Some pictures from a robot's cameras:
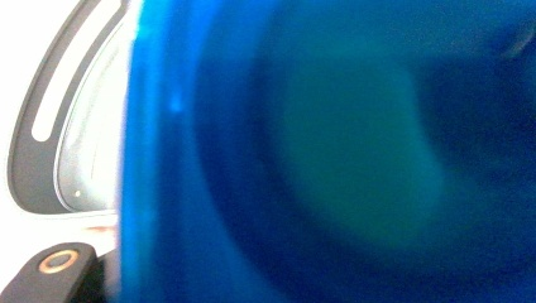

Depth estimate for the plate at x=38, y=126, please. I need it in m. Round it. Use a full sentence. The distance between the lens and the plate at x=38, y=126 is 0.17 m.
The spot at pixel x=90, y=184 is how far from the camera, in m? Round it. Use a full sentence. The distance between the camera and the spot at pixel x=90, y=184 comes out to 0.19 m.
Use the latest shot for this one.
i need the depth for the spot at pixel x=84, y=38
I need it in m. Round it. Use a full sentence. In camera coordinates, the spot at pixel x=84, y=38 has a depth of 0.20 m.
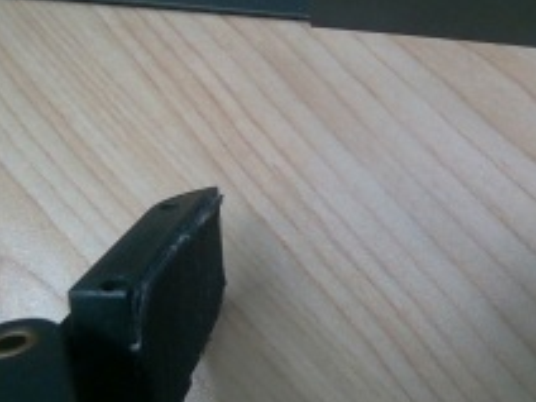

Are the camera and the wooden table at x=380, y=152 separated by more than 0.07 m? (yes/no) yes
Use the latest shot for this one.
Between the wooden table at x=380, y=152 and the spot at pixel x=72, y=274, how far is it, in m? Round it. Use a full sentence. The distance from the spot at pixel x=72, y=274 to the wooden table at x=380, y=152 is 0.07 m.
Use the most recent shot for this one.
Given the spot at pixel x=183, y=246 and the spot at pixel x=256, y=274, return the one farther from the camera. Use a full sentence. Of the spot at pixel x=183, y=246 and the spot at pixel x=256, y=274, the one with the larger depth is the spot at pixel x=256, y=274.
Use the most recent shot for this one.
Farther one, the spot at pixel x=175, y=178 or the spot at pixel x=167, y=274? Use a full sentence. Between the spot at pixel x=175, y=178 and the spot at pixel x=167, y=274, the one lying at greater depth is the spot at pixel x=175, y=178.
